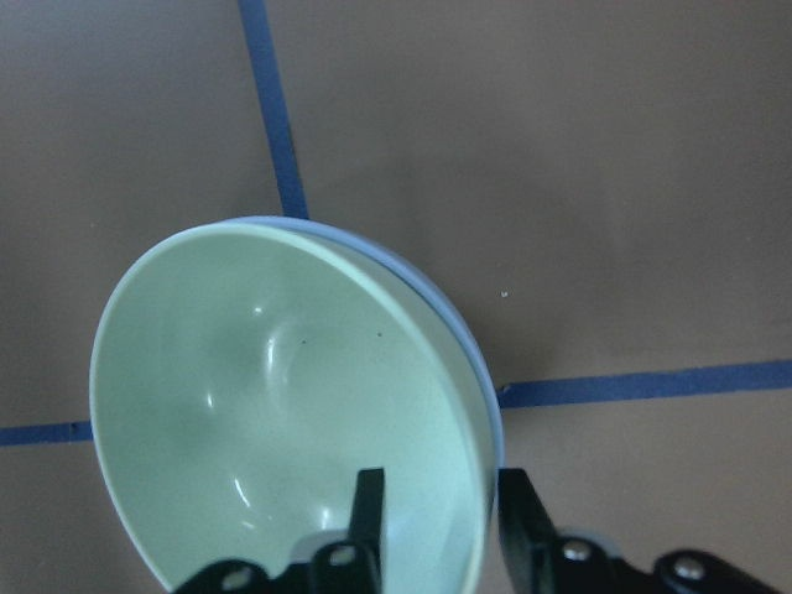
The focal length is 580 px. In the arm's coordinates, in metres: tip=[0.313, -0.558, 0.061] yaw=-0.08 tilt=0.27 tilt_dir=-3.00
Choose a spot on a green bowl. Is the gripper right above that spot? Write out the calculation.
Green bowl: pixel (267, 365)
Spot straight below the gripper: (464, 444)
Offset right in the picture ≈ -0.078 m
Offset up in the picture ≈ 0.021 m
Picture right, in the arm's axes = (cos(yaw), sin(yaw)) = (cos(-0.08), sin(-0.08)) = (0.997, -0.080)
Picture up, in the arm's axes = (-sin(yaw), cos(yaw)) = (0.080, 0.997)
Move = offset right × picture right + offset up × picture up = -0.078 × (0.997, -0.080) + 0.021 × (0.080, 0.997) = (-0.076, 0.027) m
Target = tip + move = (0.313, -0.558) + (-0.076, 0.027) = (0.237, -0.531) m
Distance to move = √((-0.076)² + 0.027²) = 0.081 m
Lined up (within 0.02 m)? 0.081 ≥ 0.02, so no
